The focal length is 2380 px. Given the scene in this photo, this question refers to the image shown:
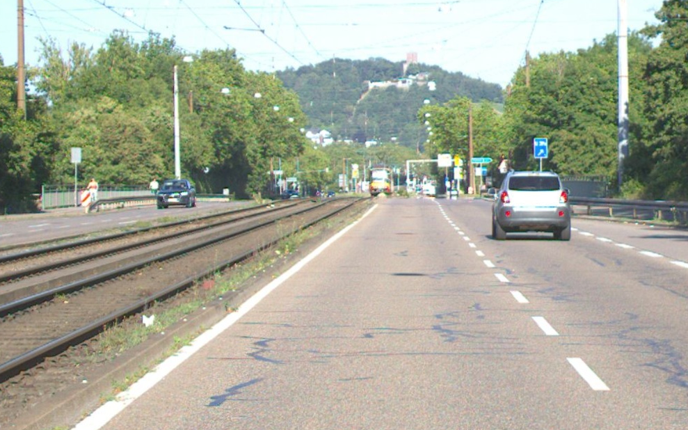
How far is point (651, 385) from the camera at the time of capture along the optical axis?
17.8 m

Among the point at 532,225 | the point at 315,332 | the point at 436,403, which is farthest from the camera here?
the point at 532,225

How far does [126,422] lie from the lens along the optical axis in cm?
1498

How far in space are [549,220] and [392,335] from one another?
33947 millimetres

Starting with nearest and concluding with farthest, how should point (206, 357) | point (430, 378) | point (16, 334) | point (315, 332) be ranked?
point (430, 378), point (206, 357), point (315, 332), point (16, 334)

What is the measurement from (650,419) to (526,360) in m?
5.13

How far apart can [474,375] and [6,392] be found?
366cm

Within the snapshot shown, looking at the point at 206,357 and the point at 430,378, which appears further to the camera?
the point at 206,357

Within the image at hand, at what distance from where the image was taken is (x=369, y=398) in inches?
660

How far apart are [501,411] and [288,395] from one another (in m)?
1.80

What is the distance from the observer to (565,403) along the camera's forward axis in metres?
16.4

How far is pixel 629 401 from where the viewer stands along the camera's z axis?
1652 cm

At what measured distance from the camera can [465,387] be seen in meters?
17.6

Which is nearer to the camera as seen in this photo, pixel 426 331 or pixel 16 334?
pixel 426 331

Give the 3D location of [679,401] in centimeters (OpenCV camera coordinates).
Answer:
(233, 130, 1654)

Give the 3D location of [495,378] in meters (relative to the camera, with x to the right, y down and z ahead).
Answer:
(1.17, 1.26, 18.38)

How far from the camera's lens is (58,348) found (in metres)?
23.0

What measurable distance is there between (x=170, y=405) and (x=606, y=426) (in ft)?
9.95

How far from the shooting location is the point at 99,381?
17997mm

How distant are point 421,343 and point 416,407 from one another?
6.29 meters

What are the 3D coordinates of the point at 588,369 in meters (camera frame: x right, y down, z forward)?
(2.00, 1.25, 19.41)

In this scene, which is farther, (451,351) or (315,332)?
(315,332)

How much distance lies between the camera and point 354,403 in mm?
16339
